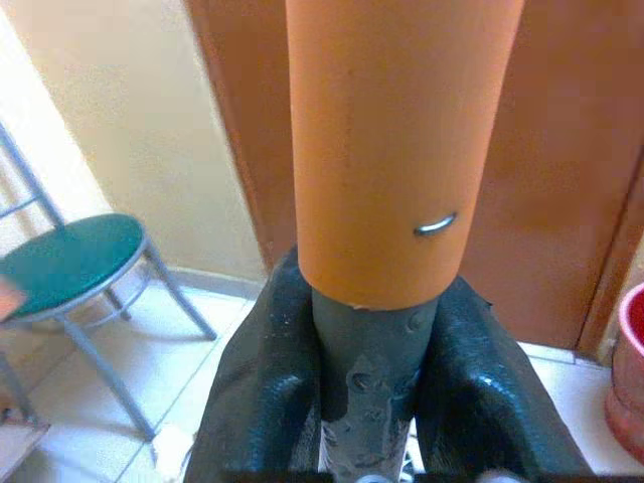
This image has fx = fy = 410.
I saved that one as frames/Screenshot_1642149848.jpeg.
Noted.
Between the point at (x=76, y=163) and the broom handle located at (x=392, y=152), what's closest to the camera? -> the broom handle located at (x=392, y=152)
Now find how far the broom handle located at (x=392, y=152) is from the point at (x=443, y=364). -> 1.3in
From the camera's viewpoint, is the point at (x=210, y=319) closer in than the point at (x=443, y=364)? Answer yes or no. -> no
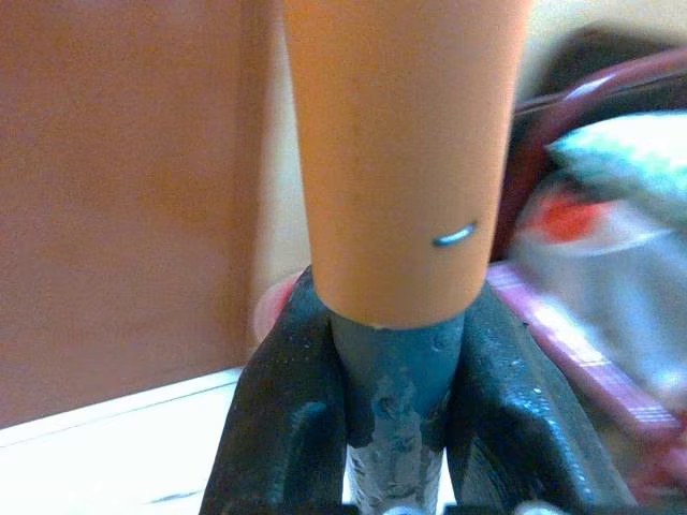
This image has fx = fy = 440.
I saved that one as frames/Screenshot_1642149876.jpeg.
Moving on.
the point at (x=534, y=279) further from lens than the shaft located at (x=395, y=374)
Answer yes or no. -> yes
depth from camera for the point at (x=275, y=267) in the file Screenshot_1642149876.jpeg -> 33.3in
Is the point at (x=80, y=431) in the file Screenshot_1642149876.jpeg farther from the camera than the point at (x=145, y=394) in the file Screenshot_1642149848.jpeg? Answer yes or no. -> no
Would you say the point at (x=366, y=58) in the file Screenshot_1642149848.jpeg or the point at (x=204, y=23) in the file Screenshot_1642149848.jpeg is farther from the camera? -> the point at (x=204, y=23) in the file Screenshot_1642149848.jpeg
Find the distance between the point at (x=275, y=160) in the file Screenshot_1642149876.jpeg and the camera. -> 27.5in
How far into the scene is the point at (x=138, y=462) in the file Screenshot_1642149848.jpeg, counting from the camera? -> 33.7in
